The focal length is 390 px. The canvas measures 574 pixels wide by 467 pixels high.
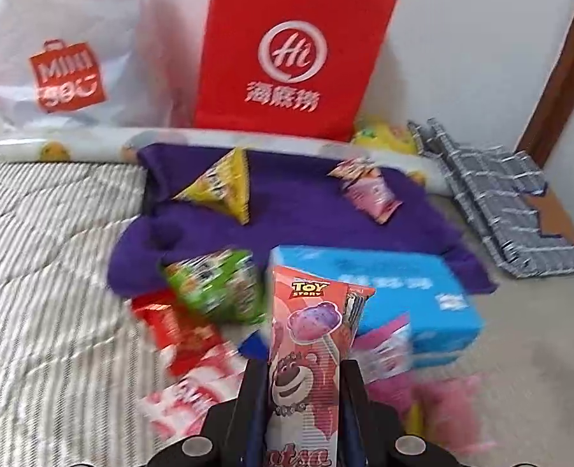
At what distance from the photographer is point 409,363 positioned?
21.1 cm

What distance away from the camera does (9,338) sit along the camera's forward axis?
0.230 m

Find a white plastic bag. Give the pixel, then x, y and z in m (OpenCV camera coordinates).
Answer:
(66,39), at (-0.251, -0.227, 0.357)

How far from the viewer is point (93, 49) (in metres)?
0.379

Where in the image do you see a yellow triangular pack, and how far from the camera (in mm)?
[222,186], 384 mm

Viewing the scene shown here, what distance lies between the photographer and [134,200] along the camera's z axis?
0.402m

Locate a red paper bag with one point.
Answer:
(295, 52)

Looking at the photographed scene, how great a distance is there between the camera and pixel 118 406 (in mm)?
214

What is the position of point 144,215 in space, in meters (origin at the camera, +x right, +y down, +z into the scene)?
(-0.122, -0.017, 0.319)

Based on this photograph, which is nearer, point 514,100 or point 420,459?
point 420,459

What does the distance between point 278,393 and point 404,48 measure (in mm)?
645

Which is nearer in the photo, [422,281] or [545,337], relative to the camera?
[422,281]

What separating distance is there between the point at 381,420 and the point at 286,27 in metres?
0.481

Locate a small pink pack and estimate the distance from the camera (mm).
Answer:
(372, 192), 458 mm

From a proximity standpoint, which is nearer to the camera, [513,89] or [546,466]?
[546,466]

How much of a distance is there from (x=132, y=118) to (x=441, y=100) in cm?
53.9

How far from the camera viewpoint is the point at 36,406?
7.74 inches

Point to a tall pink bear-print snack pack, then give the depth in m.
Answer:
(305, 403), 0.095 m

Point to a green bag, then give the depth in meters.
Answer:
[216, 285], 0.248 meters

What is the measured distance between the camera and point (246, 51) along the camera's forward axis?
0.466 metres

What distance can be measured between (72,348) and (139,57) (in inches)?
13.49

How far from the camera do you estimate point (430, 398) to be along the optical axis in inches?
9.68

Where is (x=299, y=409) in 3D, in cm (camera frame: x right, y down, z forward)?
(0.3, 4.5, 9.4)
